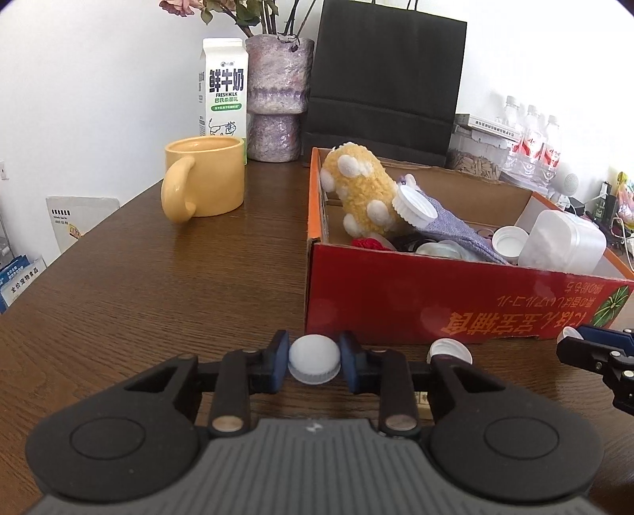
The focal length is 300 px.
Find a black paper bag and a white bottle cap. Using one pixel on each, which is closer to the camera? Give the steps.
Black paper bag: at (384, 79), depth ≈ 42.0 cm
White bottle cap: at (314, 358), depth ≈ 13.1 cm
Compare the depths: 13.1 < 42.0
Closer: white bottle cap
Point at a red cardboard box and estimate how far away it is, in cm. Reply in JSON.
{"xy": [455, 305], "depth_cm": 16.1}
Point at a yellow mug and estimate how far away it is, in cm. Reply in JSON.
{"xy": [204, 182], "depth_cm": 28.9}
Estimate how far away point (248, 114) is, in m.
0.498
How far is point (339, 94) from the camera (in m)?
0.444
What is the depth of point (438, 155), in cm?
47.0
